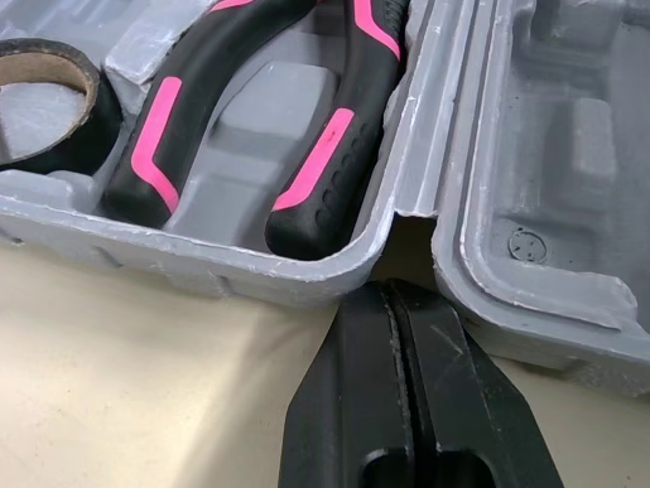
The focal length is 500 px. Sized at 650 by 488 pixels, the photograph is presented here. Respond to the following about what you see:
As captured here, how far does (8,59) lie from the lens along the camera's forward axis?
0.120 meters

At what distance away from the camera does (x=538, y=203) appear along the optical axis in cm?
10.3

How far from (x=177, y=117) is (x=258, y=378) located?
56 mm

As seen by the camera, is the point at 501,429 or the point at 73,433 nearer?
the point at 501,429

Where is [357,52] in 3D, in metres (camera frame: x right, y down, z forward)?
(0.008, -0.043, 0.112)

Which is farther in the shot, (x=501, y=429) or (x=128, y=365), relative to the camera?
(x=128, y=365)

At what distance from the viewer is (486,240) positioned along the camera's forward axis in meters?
0.082

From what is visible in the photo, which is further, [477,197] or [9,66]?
[9,66]

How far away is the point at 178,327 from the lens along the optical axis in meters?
0.096

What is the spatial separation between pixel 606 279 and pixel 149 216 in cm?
8.3

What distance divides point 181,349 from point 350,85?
64mm

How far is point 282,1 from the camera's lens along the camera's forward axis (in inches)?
4.99

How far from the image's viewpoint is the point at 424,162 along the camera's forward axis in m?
0.092

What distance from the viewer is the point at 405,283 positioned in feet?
0.289

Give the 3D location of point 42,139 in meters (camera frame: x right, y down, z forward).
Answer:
(-0.062, -0.023, 0.109)

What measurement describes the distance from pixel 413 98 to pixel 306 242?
39 millimetres

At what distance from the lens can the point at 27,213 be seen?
89mm

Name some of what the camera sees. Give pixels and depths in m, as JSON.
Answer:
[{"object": "hinge", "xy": [424, 184], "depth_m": 0.089}]
